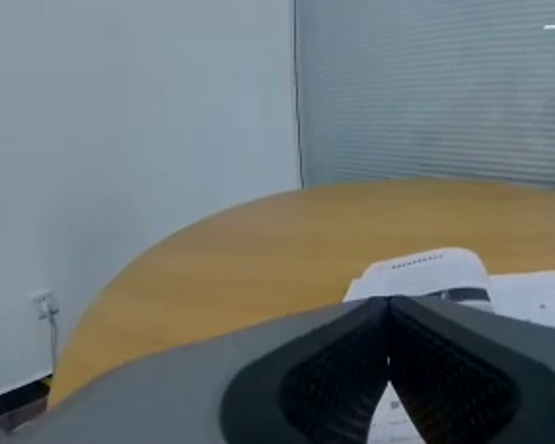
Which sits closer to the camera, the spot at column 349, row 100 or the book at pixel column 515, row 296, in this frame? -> book at pixel column 515, row 296
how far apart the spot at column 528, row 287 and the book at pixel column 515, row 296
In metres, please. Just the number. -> 0.032
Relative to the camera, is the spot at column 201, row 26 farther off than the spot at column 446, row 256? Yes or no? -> yes
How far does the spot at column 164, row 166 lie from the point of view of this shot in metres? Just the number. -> 1.207
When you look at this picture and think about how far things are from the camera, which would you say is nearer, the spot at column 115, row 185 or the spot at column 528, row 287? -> spot at column 528, row 287
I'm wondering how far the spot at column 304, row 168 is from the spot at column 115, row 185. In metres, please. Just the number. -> 0.787
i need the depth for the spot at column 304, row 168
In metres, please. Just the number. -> 1.382
